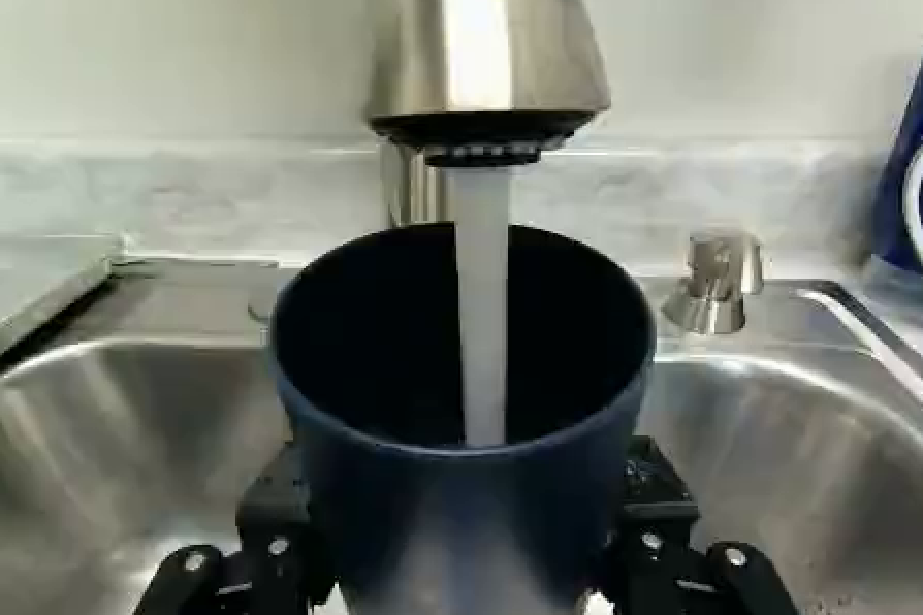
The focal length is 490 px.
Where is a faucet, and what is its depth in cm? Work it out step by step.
Pixel: (705, 302)
Endpoints: (698, 332), (737, 233)
Size in pixels = sqrt((737 - 698)^2 + (332 - 233)^2) = 106 px
Actual size ≈ 6.9 cm
Depth = focal length * actual size / size in pixels = 490 * 6.9 / 106 = 31.9 cm
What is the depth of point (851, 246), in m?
0.393
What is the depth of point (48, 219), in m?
0.426
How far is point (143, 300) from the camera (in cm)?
37.8
